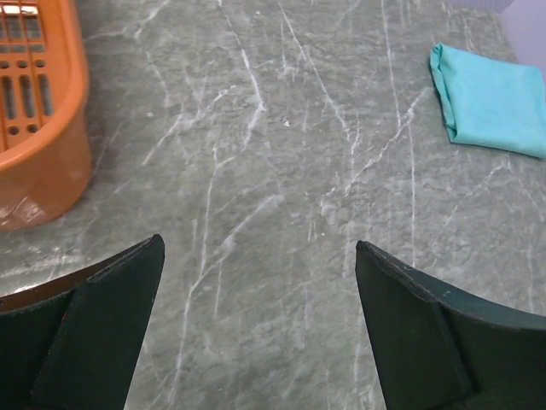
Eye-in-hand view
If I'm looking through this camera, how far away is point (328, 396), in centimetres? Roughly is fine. ~36 cm
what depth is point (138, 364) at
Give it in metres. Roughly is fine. ~0.31 m
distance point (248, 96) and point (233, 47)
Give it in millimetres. ~83 mm
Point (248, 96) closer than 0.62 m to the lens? yes
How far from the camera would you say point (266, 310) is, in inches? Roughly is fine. ~15 in
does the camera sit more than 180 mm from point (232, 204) yes
